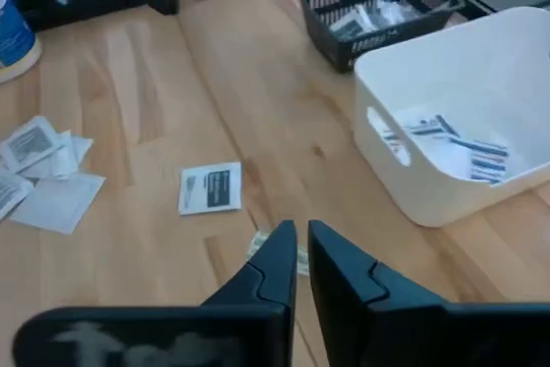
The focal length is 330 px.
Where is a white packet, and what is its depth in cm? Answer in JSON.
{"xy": [211, 182], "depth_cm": 30.3}
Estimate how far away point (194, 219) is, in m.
0.284
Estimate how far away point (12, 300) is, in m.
0.253
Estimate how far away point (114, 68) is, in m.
0.410
